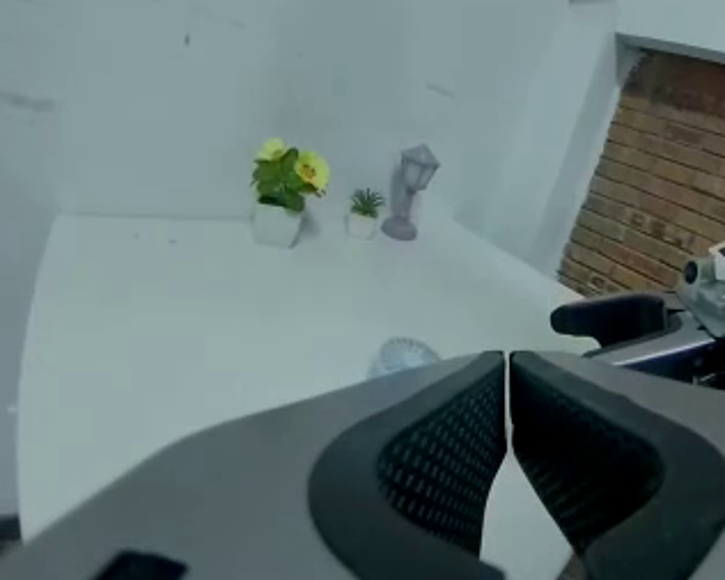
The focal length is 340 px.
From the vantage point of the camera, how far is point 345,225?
2.123 feet

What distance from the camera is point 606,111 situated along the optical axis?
2.384ft

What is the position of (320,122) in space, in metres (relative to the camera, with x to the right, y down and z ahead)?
(-0.083, -0.267, 0.550)

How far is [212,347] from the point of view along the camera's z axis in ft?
1.19

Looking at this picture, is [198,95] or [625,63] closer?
[198,95]

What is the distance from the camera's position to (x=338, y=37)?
18.55 inches

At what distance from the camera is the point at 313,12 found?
43.2 centimetres

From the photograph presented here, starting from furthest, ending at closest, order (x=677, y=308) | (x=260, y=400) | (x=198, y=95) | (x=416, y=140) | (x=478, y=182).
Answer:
1. (x=478, y=182)
2. (x=416, y=140)
3. (x=198, y=95)
4. (x=260, y=400)
5. (x=677, y=308)

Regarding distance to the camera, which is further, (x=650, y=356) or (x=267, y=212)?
(x=267, y=212)

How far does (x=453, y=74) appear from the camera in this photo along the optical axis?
0.60 metres

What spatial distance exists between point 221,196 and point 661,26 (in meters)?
1.05

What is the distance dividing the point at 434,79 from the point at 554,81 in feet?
1.30

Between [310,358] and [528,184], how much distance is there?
2.458ft

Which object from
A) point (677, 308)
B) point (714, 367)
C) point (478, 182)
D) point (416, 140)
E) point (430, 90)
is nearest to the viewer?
point (714, 367)

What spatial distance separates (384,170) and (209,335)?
44.2cm

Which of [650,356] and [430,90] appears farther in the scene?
[430,90]

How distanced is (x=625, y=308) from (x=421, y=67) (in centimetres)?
56.2

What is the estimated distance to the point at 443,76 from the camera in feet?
1.95

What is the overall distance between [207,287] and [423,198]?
19.28 inches

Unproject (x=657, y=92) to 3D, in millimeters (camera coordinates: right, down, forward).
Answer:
(799, -528, 615)

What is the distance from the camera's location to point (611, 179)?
2.615 feet

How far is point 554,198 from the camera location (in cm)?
81.0

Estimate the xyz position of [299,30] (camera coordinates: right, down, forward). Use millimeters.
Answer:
(-122, -365, 442)
